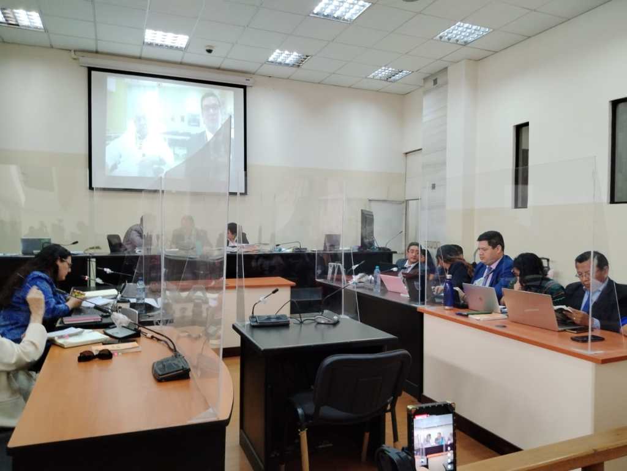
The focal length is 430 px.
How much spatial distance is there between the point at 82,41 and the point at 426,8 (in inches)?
179

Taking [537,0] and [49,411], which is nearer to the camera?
[49,411]

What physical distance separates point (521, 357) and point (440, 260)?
132 cm

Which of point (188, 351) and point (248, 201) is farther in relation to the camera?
point (248, 201)

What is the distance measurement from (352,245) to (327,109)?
3.15 m

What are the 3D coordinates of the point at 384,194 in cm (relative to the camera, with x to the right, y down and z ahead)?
(136, -79, 819)

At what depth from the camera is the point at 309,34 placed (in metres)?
5.73

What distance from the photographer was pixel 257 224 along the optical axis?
714cm

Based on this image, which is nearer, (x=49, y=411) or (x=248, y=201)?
(x=49, y=411)

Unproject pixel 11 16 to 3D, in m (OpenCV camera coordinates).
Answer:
(-3.68, -2.66, 5.24)

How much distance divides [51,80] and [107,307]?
4745 mm

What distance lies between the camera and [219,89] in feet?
23.1

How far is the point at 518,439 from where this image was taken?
240 cm

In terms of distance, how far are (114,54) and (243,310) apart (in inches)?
180

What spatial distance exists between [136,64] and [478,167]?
5392mm

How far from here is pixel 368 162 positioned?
811 cm

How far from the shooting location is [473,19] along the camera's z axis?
5234mm

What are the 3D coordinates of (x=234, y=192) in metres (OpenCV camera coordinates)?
(-1.26, -0.68, 6.81)

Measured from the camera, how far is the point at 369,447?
8.25ft

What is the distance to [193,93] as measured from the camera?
692cm

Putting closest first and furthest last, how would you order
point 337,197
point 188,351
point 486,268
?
point 188,351
point 486,268
point 337,197

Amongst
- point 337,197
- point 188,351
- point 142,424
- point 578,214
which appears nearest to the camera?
point 142,424

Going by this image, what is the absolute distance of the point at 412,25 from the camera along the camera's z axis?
17.8 feet
